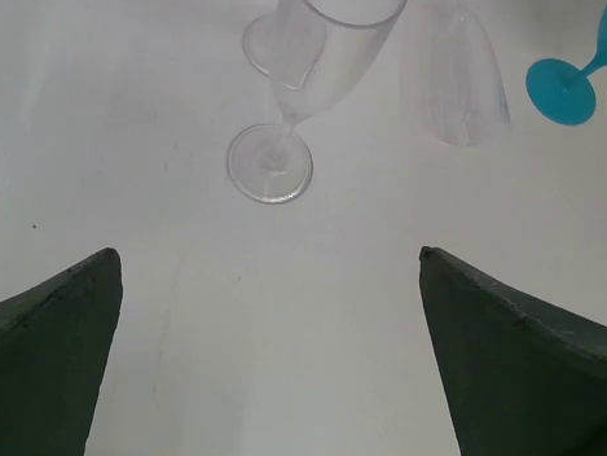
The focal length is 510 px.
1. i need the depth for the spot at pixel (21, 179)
36.0 cm
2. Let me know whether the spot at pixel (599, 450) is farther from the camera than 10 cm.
no
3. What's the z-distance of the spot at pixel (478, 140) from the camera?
45.9 cm
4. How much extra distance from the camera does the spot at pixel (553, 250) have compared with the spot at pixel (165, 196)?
6.3 cm
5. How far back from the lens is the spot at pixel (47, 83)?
38.5 cm
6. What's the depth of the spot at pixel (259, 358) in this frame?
36.4 cm
